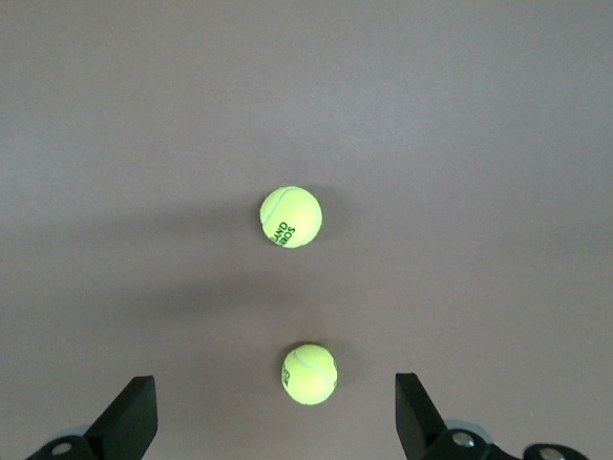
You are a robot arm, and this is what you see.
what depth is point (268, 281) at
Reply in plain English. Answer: Point (268, 281) appears at a camera distance of 49.6 cm.
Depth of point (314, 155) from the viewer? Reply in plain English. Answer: The z-distance from the camera to point (314, 155) is 46.9 cm.
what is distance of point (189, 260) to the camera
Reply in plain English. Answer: From the lens, point (189, 260) is about 49.0 cm away.
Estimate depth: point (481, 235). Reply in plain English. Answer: Relative to the camera, point (481, 235) sits at a depth of 48.7 cm.
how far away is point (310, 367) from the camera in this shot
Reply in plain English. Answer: From the viewpoint of this photo, point (310, 367) is 46.1 cm away.
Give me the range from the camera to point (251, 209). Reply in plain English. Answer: Point (251, 209) lies at roughly 48.0 cm from the camera.
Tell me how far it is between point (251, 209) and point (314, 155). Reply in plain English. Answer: The vector from point (251, 209) to point (314, 155) has a length of 9.6 cm.
